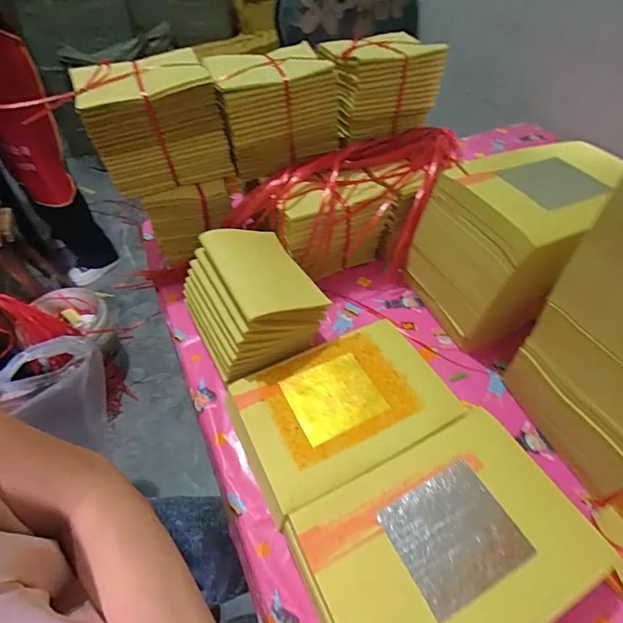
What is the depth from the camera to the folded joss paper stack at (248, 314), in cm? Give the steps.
Edges: (215, 229), (281, 360)
Physical size across the line of sight: about 19.1 cm
Size in the image = sqrt((281 - 215)^2 + (360 - 229)^2) = 147 px
Focal length: about 390 px
Depth = focal length * physical size / size in the image = 390 * 19.1 / 147 = 50.7 cm
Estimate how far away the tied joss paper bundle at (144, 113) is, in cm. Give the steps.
Edges: (88, 137), (221, 107)
Physical size across the line of sight: about 18.9 cm
Size in the image = sqrt((221 - 88)^2 + (137 - 107)^2) = 136 px
Depth = focal length * physical size / size in the image = 390 * 18.9 / 136 = 54.2 cm
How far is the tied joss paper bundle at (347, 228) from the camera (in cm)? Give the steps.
Edges: (276, 233), (417, 185)
Physical size across the line of sight: about 22.9 cm
Size in the image = sqrt((417 - 276)^2 + (233 - 185)^2) = 149 px
Depth = focal length * physical size / size in the image = 390 * 22.9 / 149 = 59.9 cm
